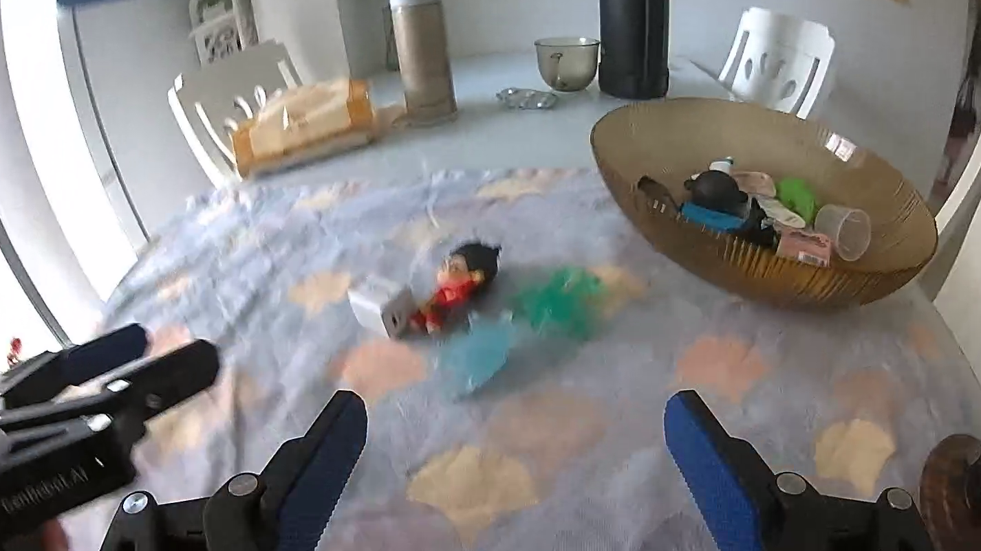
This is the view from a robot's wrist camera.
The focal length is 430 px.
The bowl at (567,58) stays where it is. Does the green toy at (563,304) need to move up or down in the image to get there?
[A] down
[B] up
B
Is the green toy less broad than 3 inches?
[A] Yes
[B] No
A
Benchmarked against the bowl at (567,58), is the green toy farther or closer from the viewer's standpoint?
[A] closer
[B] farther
A
